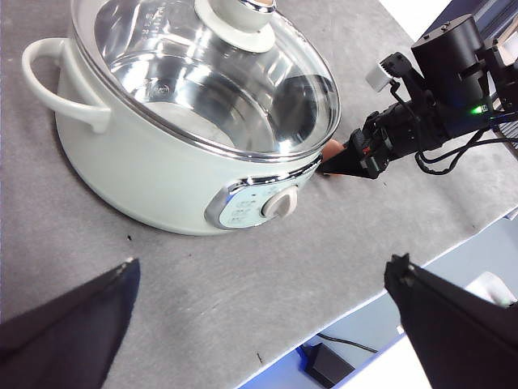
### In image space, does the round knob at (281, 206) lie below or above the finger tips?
above

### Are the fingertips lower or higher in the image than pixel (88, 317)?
higher

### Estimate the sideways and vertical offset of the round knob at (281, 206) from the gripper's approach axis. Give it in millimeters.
right by 14 mm and down by 52 mm

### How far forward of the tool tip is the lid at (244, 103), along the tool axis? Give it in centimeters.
approximately 32.1 cm

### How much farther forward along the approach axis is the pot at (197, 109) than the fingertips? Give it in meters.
approximately 0.327 m

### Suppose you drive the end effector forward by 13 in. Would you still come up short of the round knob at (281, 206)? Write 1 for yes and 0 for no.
0

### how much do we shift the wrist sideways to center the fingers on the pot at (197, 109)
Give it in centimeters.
left by 8.0 cm

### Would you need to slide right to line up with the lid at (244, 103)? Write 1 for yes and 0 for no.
0

